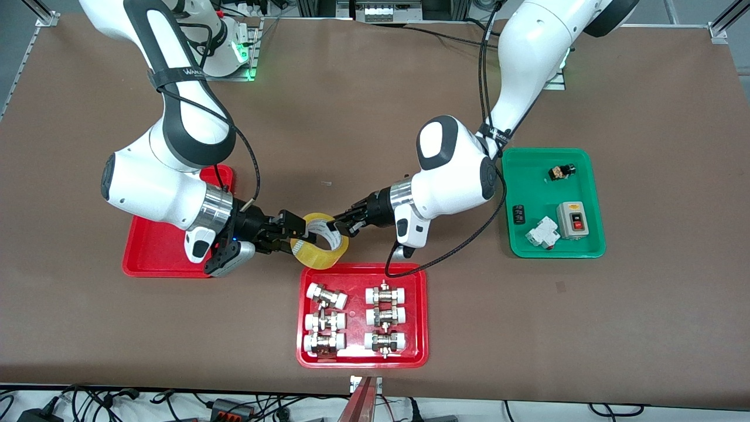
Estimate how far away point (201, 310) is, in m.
1.027
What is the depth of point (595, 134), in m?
1.191
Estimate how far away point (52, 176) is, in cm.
116.0
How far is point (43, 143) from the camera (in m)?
1.192
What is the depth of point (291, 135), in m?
1.200
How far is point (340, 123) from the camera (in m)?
1.215
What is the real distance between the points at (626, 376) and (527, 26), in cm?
90.0
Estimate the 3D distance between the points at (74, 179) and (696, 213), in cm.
185.3
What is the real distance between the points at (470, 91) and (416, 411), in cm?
95.7
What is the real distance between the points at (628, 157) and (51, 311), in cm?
171.8
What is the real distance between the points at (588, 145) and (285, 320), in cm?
103.9
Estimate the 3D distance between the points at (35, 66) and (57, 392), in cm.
106.3
